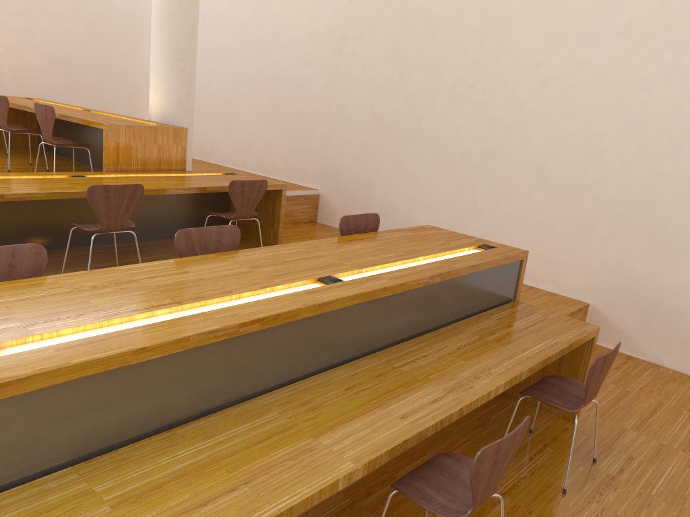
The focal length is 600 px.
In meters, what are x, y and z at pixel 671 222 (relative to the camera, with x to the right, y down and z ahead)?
(2.42, -0.27, 4.43)

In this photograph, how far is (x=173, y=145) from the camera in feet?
17.2

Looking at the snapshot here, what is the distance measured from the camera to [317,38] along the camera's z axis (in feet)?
21.4

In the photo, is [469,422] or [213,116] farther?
[213,116]

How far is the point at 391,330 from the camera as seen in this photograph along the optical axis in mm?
2783

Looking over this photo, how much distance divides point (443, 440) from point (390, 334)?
0.80m

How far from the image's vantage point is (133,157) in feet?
16.4

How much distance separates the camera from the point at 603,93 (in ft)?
15.2

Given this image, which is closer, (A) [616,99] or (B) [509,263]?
(B) [509,263]

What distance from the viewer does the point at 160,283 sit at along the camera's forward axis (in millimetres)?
2329

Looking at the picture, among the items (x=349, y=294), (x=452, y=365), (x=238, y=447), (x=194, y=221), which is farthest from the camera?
(x=194, y=221)

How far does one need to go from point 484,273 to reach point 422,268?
20.7 inches

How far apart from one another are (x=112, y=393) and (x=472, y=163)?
4.34 metres

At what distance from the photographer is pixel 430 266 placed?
3.06 meters

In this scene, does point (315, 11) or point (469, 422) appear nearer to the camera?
point (469, 422)

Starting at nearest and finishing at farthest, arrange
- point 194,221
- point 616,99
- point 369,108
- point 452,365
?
point 452,365 < point 616,99 < point 194,221 < point 369,108

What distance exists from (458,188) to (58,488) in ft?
15.0

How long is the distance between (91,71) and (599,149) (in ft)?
21.9

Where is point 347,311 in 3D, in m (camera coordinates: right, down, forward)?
(0.01, 0.22, 2.49)

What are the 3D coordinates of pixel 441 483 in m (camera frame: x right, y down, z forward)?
(0.35, 0.83, 2.20)

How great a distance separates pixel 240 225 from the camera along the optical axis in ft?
18.9

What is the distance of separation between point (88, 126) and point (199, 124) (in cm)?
189

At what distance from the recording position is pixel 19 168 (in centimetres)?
587
